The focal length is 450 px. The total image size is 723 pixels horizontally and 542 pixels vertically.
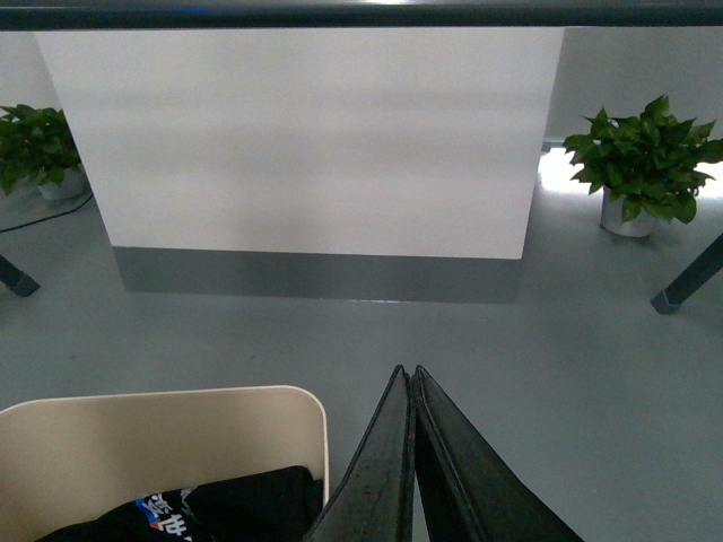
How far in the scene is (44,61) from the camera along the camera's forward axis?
751 millimetres

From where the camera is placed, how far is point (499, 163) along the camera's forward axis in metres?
0.788

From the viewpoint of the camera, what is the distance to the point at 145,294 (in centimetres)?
101.8

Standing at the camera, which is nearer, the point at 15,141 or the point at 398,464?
the point at 398,464

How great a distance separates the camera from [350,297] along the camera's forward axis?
3.231 ft

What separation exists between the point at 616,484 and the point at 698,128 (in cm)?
92.2

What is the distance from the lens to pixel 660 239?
116.8 cm

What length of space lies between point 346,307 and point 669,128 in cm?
90.3

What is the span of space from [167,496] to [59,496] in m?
0.112

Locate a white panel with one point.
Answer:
[305, 134]

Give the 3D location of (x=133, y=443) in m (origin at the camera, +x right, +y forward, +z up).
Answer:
(-0.248, 0.485, -0.181)

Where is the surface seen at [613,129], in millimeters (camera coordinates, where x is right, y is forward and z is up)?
(634, 1123, 371)

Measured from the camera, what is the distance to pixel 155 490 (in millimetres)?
534

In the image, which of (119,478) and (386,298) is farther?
(386,298)

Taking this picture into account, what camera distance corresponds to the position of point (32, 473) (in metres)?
0.468

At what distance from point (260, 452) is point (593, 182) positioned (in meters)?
1.030

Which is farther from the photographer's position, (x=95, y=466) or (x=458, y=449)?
(x=95, y=466)

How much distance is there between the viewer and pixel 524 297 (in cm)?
97.8
